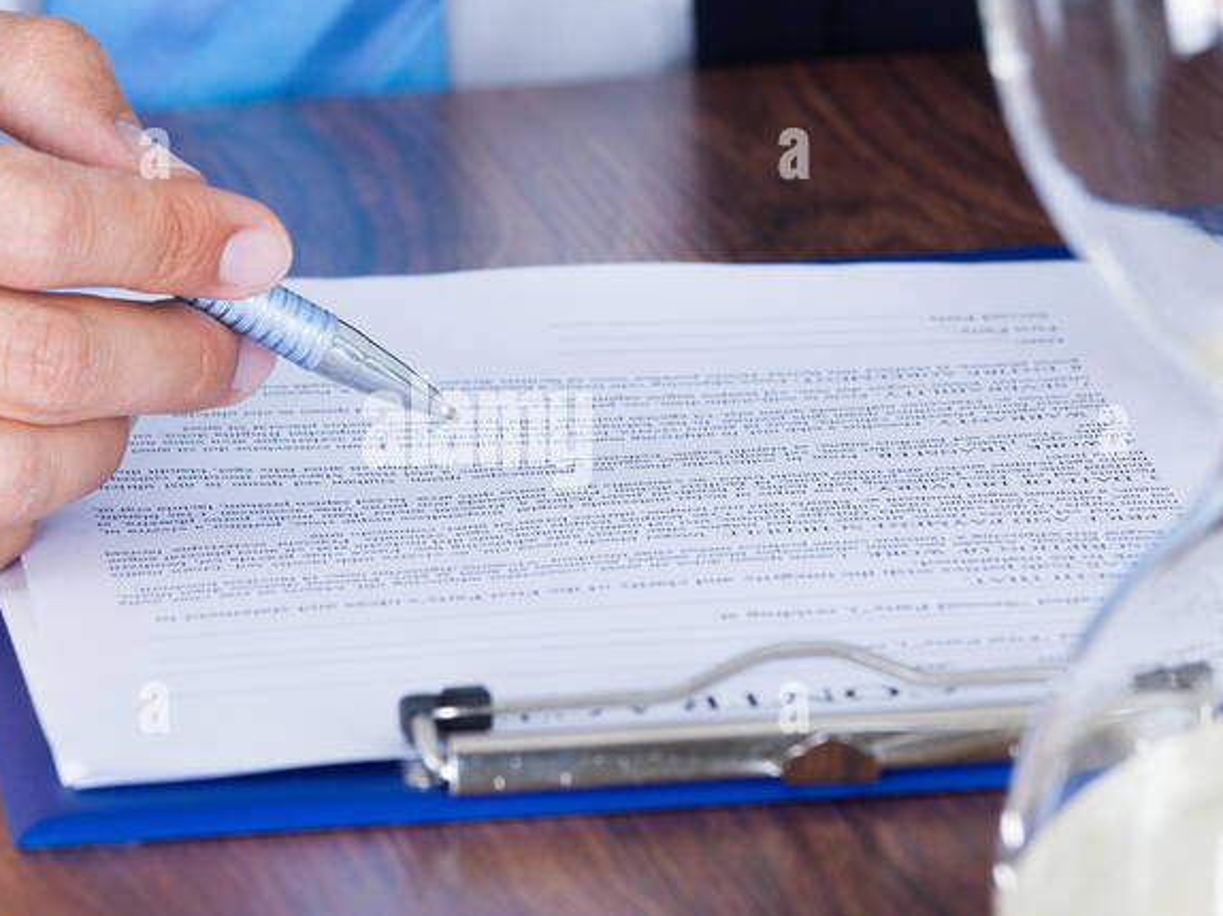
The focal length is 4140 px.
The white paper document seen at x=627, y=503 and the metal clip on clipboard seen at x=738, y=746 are 0.090 m apart.
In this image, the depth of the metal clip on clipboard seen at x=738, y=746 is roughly 0.573 m.
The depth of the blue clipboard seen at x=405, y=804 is 0.572 m.
